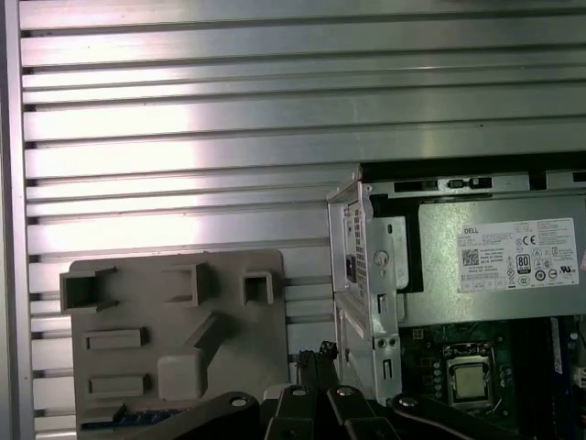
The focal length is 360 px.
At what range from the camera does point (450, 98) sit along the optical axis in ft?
1.284

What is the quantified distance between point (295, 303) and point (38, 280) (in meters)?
0.269

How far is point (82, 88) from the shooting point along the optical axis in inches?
15.04

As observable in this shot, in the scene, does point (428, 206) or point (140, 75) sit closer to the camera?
point (428, 206)

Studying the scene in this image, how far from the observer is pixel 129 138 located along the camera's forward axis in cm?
38.1

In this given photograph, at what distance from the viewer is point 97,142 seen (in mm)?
380

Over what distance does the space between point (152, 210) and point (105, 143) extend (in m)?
0.087

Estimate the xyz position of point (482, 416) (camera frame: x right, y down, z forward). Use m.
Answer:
(0.191, 0.195, 0.362)

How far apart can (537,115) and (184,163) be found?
0.388 meters

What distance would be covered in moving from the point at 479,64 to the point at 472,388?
0.342m

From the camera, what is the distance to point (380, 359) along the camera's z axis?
209mm

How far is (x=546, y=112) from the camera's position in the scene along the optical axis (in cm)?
39.4

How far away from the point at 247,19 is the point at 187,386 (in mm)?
360

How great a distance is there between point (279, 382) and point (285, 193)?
7.68 inches

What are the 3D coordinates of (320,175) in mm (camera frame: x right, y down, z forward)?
(28, -51, 384)

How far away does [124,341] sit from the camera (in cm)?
35.8

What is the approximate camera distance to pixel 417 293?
0.735 feet

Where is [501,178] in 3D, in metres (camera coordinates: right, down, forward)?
(0.127, -0.028, 0.218)

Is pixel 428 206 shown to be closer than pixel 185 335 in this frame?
Yes

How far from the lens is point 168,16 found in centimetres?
38.5
